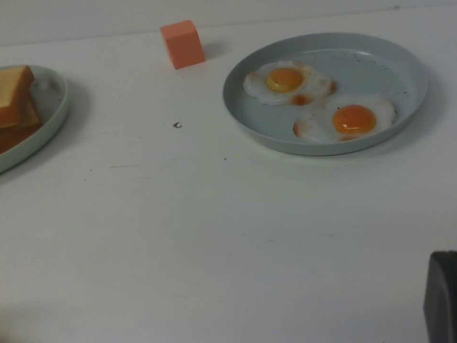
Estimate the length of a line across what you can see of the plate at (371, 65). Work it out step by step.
True size ≈ 18.4 cm
Opposite edges: (223, 94), (425, 94)
Size in pixels = 425 - 223 = 202 px
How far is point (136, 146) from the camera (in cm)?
38.8
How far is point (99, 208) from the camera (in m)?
0.34
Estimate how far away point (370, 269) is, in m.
0.27
